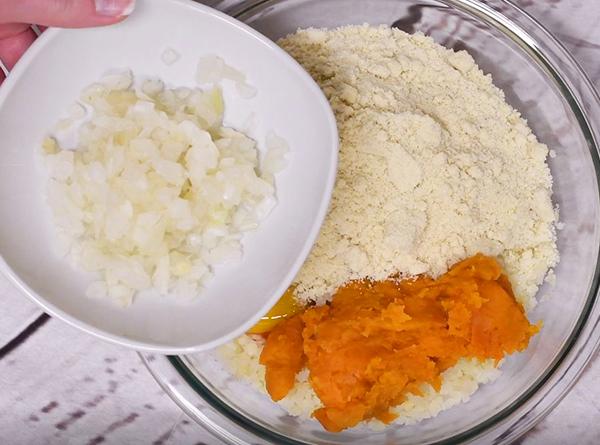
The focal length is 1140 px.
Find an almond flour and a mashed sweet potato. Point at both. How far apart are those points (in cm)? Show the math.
Almond flour: pixel (423, 165), depth ≈ 48.6 cm
Mashed sweet potato: pixel (394, 338), depth ≈ 48.3 cm
Gap in the image plane ≈ 7.5 cm
Depth gap = 48.6 − 48.3 = 0.3 cm
Distance = √(gap in the image plane² + depth gap²) = √(7.5² + 0.3²) = 7.5 cm
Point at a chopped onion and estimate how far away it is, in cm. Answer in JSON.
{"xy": [158, 184], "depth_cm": 45.3}
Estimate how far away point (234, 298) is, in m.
0.47
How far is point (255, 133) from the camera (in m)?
0.48
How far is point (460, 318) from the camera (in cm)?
47.7
